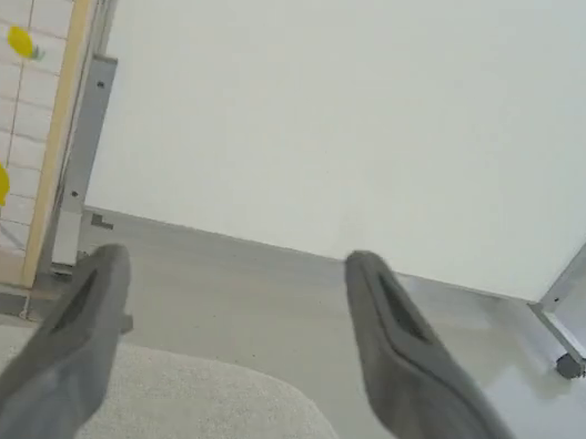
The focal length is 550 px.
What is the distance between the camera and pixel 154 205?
1040mm

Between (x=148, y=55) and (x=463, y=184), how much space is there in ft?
2.225

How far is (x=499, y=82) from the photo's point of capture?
105.9cm

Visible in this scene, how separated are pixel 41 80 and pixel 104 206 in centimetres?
37.4

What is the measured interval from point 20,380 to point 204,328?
969mm

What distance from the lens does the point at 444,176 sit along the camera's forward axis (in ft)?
3.780

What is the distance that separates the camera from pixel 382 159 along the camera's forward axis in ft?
3.598

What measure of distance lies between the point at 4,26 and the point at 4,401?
2.308 ft

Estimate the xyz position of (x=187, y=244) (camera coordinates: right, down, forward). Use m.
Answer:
(-0.228, 0.055, 1.181)

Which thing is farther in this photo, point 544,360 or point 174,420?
point 544,360

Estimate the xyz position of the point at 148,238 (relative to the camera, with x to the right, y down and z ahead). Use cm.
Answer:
(-29.7, 4.1, 111.5)

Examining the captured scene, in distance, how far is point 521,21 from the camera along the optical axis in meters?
0.999

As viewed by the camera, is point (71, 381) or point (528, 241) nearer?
point (71, 381)

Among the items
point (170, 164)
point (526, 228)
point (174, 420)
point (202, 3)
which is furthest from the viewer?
point (526, 228)

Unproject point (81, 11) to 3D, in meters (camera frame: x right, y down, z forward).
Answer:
(-0.260, -0.260, 0.651)

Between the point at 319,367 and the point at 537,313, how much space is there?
2.127 ft

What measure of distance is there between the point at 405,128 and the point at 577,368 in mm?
712

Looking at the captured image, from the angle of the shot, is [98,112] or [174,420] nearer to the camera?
[174,420]

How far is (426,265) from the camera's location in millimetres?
1282

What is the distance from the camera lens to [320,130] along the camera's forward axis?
1028 millimetres

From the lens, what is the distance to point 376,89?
100.9 cm

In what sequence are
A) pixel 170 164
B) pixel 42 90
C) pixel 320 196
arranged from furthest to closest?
1. pixel 320 196
2. pixel 170 164
3. pixel 42 90

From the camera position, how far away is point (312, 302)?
1.205 m
